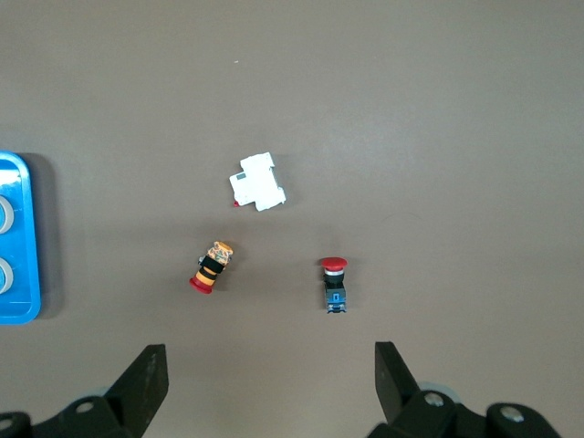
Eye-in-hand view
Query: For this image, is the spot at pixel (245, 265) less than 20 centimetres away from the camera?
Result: no
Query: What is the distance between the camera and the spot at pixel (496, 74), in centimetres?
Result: 51.1 centimetres
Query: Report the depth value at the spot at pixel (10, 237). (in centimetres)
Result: 55.0 centimetres
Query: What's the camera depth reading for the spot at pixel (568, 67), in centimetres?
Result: 50.9 centimetres
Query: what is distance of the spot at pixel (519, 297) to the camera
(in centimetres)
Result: 55.2 centimetres
